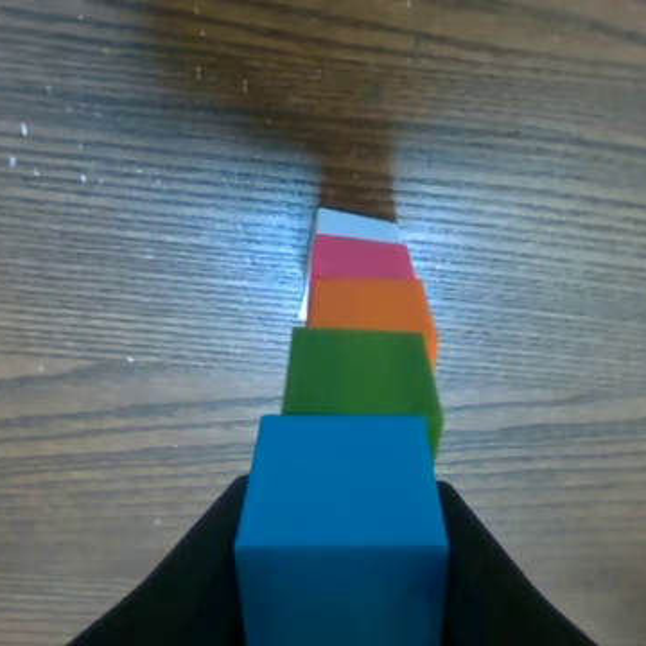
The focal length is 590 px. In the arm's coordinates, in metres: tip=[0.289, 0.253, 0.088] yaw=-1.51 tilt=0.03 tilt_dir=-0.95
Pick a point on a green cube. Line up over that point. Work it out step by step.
Green cube: at (359, 375)
Spot straight below the gripper: (349, 509)
Gap right in the image ≈ 0.002 m
Gap up in the image ≈ 0.019 m
Image right, in the arm's axes = (cos(yaw), sin(yaw)) = (cos(-1.51), sin(-1.51)) = (0.061, -0.998)
Image up, in the arm's axes = (-sin(yaw), cos(yaw)) = (0.998, 0.061)
Move = gap right * image right + gap up * image up = 0.002 * (0.061, -0.998) + 0.019 * (0.998, 0.061) = (0.019, -0.001) m
Goal = tip + move = (0.289, 0.253) + (0.019, -0.001) = (0.308, 0.252) m
Distance to move = sqrt(0.019^2 + (-0.001)^2) = 0.019 m
Lined up to begin with (within 0.02 m)? 0.019 < 0.02, so yes
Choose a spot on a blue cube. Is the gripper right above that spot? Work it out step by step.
Blue cube: at (340, 494)
Spot straight below the gripper: (349, 509)
Gap right in the image ≈ -0.002 m
Gap up in the image ≈ 0.017 m
Image right, in the arm's axes = (cos(yaw), sin(yaw)) = (cos(-1.51), sin(-1.51)) = (0.061, -0.998)
Image up, in the arm's axes = (-sin(yaw), cos(yaw)) = (0.998, 0.061)
Move = gap right * image right + gap up * image up = -0.002 * (0.061, -0.998) + 0.017 * (0.998, 0.061) = (0.017, 0.003) m
Goal = tip + move = (0.289, 0.253) + (0.017, 0.003) = (0.306, 0.256) m
Distance to move = sqrt(0.017^2 + 0.003^2) = 0.017 m
Lined up (within 0.02 m)? 0.017 < 0.02, so yes
